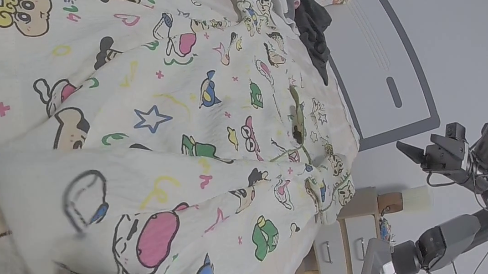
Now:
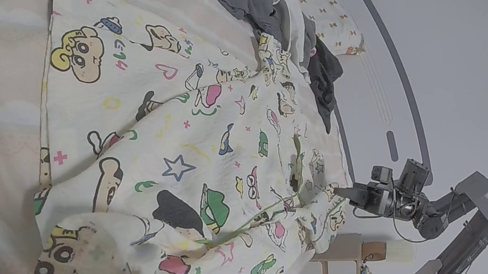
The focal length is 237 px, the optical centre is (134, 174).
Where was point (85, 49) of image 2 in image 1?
[31, 6]
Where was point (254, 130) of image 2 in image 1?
[242, 80]
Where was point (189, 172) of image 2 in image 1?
[166, 123]
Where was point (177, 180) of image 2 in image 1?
[152, 132]
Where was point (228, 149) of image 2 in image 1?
[215, 100]
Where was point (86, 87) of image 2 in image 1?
[33, 40]
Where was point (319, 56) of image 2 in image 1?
[304, 7]
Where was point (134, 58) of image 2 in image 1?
[88, 10]
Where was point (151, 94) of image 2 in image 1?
[110, 41]
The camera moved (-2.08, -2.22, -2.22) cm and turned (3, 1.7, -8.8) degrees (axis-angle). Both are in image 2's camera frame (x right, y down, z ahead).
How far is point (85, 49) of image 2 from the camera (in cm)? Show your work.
In image 1: (31, 6)
Lens distortion: too large to triangulate
Depth: about 16.2 cm
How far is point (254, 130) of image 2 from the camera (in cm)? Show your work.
In image 1: (242, 80)
Lens distortion: too large to triangulate
Depth: about 30.0 cm
